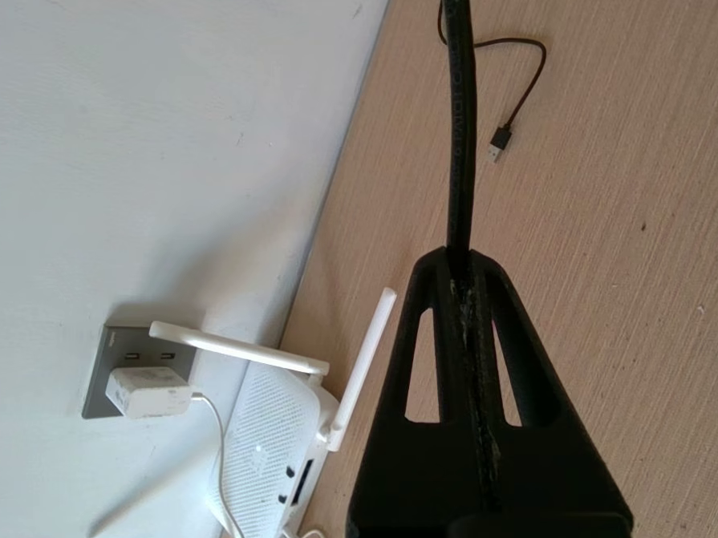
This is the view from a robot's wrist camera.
object width the white adapter ... 4.5 centimeters.
range the grey wall socket to the router ... 16.7 centimeters.
the grey wall socket z distance from camera ... 43.9 centimeters.
